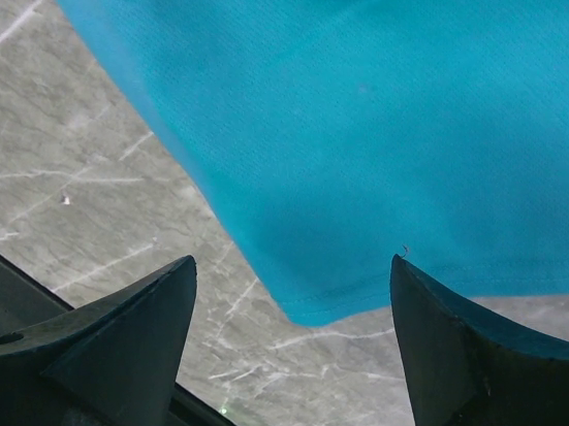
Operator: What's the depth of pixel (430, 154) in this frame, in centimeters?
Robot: 17.5 cm.
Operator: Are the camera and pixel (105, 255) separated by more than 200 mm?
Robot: Yes.
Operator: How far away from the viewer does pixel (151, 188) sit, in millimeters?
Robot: 220 mm.
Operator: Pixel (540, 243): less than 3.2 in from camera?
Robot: No.
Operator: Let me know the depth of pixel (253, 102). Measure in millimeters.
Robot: 174 mm.
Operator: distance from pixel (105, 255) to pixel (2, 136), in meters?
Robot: 0.085 m.
